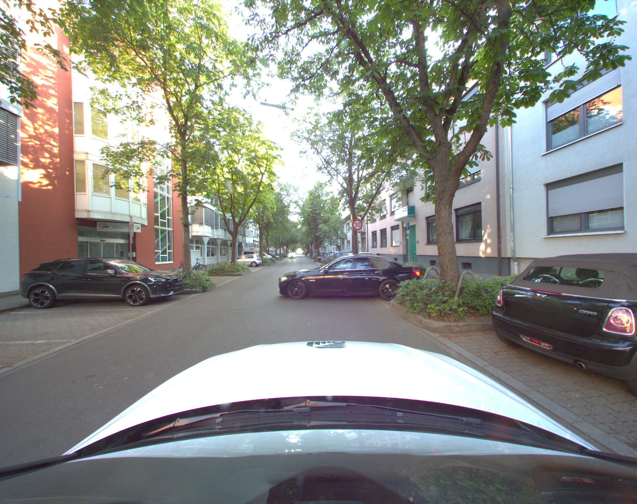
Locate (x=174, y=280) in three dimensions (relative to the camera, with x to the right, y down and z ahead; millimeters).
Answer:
(-5251, 1032, 8409)

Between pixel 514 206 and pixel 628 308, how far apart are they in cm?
940

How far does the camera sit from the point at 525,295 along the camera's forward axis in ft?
10.4

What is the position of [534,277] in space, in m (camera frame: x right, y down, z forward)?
(2.96, 0.38, 3.34)

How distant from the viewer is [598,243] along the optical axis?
23.7 ft

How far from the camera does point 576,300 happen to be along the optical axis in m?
2.68

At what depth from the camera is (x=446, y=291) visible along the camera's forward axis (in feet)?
16.2

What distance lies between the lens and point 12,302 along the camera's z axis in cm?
781

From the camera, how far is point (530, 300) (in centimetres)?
318

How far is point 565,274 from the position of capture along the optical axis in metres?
3.04

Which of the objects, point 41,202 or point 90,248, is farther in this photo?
point 90,248

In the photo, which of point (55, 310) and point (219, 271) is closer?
point (55, 310)

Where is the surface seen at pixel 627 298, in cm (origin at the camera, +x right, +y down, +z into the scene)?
(318, 50, 249)

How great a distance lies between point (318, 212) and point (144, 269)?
2768cm

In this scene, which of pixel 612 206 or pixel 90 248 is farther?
pixel 90 248

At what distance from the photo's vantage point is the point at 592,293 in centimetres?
263

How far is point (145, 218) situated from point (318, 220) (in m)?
28.3

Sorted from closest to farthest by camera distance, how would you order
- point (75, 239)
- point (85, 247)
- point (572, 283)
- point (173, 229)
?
point (572, 283), point (75, 239), point (85, 247), point (173, 229)

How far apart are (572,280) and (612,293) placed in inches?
14.7

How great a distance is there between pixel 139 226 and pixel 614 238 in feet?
68.4

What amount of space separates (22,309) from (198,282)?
4.88 metres

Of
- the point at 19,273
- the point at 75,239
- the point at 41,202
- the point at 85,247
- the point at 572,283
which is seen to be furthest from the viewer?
the point at 85,247

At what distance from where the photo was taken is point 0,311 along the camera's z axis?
6635 mm
